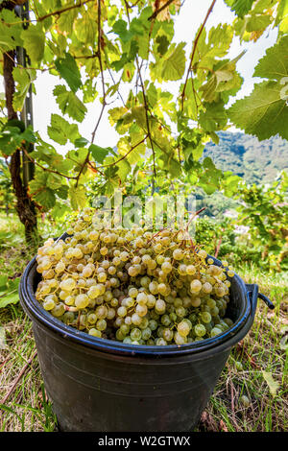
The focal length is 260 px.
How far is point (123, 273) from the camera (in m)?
0.480
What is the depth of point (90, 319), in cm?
40.7
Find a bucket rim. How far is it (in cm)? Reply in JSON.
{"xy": [127, 347], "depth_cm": 32.9}
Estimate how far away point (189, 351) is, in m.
0.334
